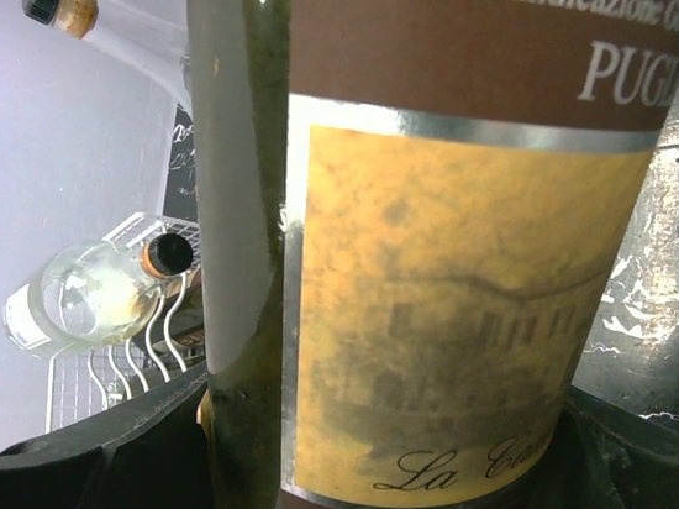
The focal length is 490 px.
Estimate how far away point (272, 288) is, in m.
0.065
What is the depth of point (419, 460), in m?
0.070
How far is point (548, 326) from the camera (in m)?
0.065
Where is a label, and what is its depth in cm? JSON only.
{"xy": [22, 326], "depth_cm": 41.2}
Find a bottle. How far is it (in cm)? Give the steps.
Pixel: (96, 290)
Edges: (85, 243), (114, 343)
Size in the image = √((114 − 85)² + (343 − 243)²) = 104 px
True size ≈ 9.1 cm
Distance = focal length × true size / size in the image = 490 × 9.1 / 104 = 42.9 cm
